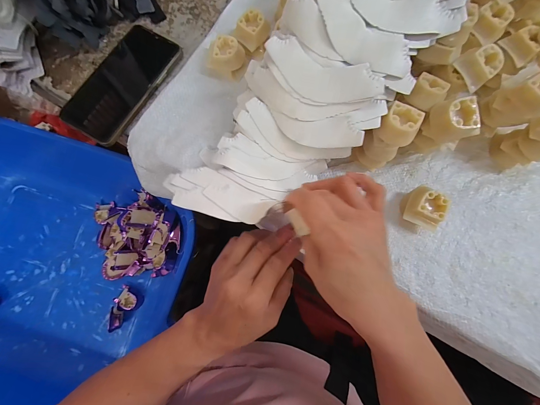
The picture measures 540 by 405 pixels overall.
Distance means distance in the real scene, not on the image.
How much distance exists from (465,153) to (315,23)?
24.0 centimetres

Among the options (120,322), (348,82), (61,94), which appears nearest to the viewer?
(348,82)

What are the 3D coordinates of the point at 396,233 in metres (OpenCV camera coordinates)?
(0.149, 0.036, 0.279)

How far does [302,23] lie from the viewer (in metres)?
0.224

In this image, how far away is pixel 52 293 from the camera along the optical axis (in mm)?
508

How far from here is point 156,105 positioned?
30.2 centimetres

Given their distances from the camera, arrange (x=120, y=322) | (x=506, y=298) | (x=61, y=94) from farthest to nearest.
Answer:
1. (x=120, y=322)
2. (x=61, y=94)
3. (x=506, y=298)

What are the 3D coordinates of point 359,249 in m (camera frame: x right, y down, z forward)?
(0.062, 0.032, 0.163)

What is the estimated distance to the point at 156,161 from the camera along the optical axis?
0.294 metres

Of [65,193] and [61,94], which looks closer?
[61,94]

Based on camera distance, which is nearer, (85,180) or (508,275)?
(508,275)

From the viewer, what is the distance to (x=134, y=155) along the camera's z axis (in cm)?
29.9

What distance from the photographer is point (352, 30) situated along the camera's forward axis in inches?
8.50

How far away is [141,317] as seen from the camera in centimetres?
50.6

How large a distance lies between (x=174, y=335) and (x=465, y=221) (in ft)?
1.154

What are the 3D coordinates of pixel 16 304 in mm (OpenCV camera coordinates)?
(-538, 217, 503)

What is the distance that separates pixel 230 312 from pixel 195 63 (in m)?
0.310

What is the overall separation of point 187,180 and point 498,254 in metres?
0.359

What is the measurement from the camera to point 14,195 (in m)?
0.540

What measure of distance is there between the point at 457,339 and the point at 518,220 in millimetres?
162

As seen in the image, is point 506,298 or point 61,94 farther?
point 61,94

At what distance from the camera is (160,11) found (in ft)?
1.104

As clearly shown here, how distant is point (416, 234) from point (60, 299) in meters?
0.682
